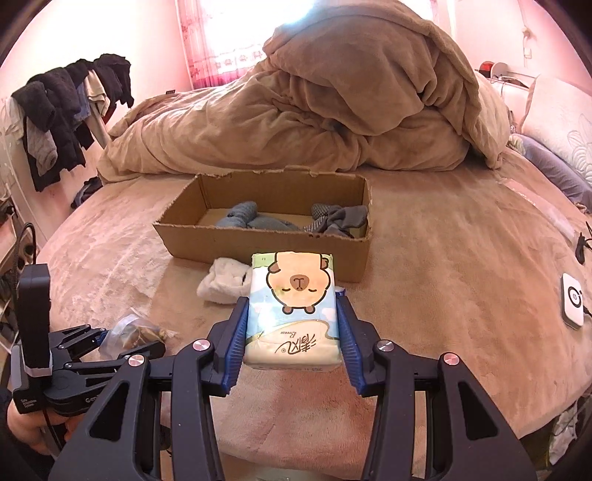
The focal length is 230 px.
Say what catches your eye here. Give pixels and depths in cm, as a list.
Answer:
- bed (444,266): 23.4 cm
- tissue pack (294,307): 10.8 cm
- cardboard box (266,241): 21.9 cm

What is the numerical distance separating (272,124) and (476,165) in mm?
554

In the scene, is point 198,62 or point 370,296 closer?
point 370,296

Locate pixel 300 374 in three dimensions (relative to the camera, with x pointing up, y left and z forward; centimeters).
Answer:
(-11.5, -0.7, 17.5)

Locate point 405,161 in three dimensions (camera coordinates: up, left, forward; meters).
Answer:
(0.175, -0.243, 0.426)

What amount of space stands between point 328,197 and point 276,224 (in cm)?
8.2

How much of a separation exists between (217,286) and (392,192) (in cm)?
32.2

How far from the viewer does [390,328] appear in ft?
0.631

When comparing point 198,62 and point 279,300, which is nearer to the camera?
point 279,300

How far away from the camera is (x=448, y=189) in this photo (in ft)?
1.212

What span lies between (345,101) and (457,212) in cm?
28.3

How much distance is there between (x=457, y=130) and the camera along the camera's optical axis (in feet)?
1.213

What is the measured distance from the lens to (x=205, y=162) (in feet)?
1.555

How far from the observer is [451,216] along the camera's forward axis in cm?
30.5

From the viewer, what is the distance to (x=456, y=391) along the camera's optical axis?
47 millimetres

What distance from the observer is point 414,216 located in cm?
31.3

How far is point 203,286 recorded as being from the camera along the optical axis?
22.4 centimetres

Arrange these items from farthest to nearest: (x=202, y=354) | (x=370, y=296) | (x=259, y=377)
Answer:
(x=370, y=296)
(x=259, y=377)
(x=202, y=354)
